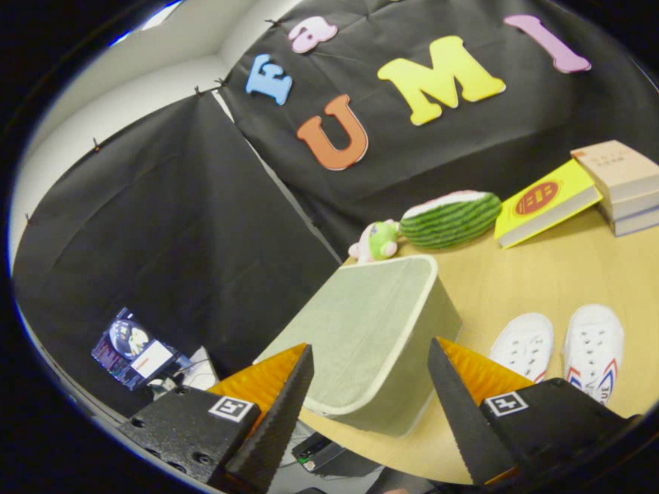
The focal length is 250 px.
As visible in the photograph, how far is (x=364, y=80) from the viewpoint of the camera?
75.3 cm

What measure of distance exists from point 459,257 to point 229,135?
58.01 inches

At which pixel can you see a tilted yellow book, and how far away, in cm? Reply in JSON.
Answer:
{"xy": [542, 200], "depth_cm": 38.4}

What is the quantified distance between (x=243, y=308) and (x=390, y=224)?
858mm

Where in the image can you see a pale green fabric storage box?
(374, 337)

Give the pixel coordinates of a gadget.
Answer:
(133, 352)

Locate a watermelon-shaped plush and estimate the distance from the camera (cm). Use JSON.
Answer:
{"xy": [451, 218], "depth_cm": 55.7}

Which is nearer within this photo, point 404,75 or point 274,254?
point 404,75

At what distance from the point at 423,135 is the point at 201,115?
1366 mm

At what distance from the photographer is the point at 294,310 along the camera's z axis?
129.0 centimetres

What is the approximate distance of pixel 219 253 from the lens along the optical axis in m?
1.17

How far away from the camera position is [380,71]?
27.03 inches

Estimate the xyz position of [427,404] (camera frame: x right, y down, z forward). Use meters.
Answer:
(0.133, 0.269, 0.270)

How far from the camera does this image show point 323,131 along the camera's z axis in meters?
1.05

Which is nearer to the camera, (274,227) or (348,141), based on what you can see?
(348,141)

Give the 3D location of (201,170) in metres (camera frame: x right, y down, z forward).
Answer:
(-0.729, -0.484, 1.181)

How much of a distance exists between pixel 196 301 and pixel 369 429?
1094 millimetres

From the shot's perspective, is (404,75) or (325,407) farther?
(404,75)

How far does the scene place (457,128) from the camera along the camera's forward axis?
655 millimetres

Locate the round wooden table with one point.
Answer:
[631, 274]

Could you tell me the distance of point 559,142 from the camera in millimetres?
425

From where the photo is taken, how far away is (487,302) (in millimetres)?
370
